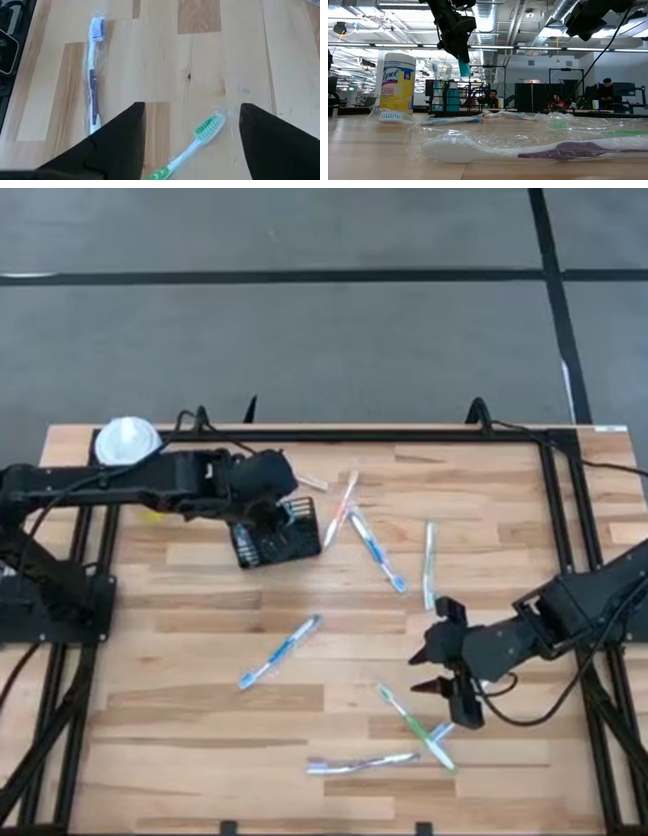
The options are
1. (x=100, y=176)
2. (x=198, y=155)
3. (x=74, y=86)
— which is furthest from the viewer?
(x=74, y=86)

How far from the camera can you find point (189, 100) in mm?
269

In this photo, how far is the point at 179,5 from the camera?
0.31 metres

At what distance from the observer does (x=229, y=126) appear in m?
0.25

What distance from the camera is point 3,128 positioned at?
30.2cm

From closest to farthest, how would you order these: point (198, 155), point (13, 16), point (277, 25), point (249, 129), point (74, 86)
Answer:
1. point (249, 129)
2. point (198, 155)
3. point (277, 25)
4. point (74, 86)
5. point (13, 16)

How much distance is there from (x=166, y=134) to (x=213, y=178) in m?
0.06

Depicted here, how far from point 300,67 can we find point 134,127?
8.69 inches

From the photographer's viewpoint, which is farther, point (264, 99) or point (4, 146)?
point (4, 146)

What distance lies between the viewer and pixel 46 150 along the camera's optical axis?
0.929 ft

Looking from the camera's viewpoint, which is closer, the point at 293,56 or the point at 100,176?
the point at 100,176

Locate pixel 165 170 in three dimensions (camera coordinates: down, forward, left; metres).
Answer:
(0.068, 0.246, -0.005)

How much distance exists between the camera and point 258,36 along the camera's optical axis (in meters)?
0.28

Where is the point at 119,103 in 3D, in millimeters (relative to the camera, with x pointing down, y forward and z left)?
(13, 283, 40)

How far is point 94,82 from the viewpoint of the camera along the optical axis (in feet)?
0.95

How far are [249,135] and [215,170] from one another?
158mm

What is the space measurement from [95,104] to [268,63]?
171mm

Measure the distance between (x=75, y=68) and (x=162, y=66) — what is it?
0.10 meters

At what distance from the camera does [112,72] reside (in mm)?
298

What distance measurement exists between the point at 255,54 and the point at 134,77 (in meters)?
0.12

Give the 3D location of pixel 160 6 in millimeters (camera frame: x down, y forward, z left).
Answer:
(-95, 315, -1)

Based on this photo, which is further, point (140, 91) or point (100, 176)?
point (140, 91)

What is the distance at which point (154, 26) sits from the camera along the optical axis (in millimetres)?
307
